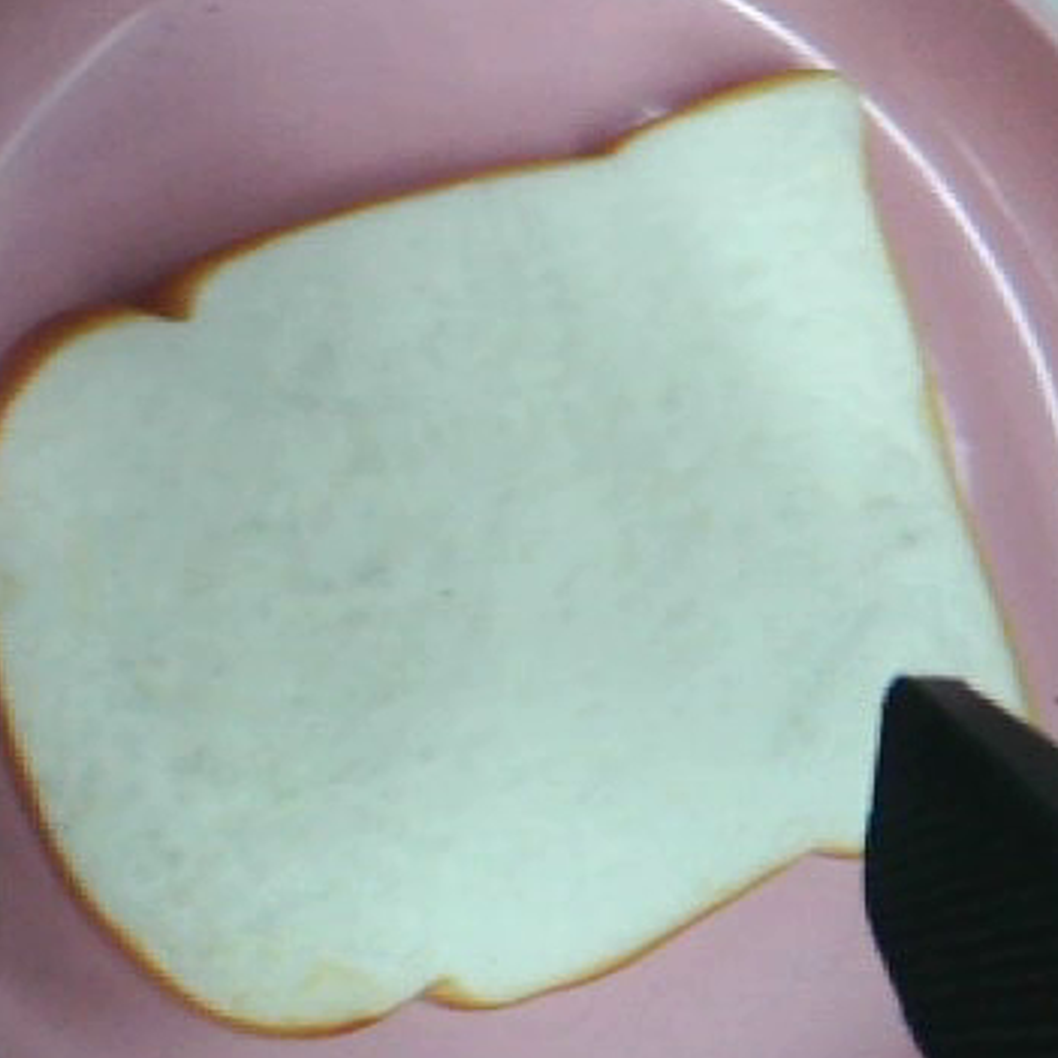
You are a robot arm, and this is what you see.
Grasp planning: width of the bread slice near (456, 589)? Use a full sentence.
The bread slice near (456, 589) measures 12.6 centimeters across.

